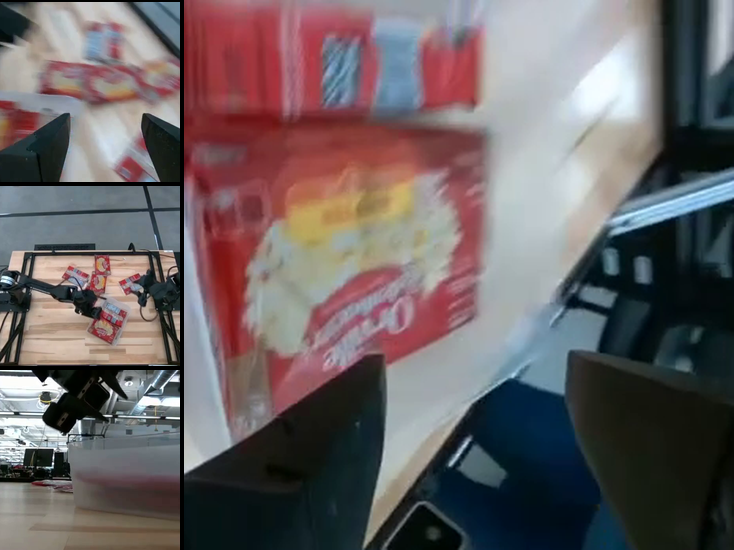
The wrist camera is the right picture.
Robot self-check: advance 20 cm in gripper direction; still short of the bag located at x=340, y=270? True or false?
False.

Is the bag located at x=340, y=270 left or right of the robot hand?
Left.

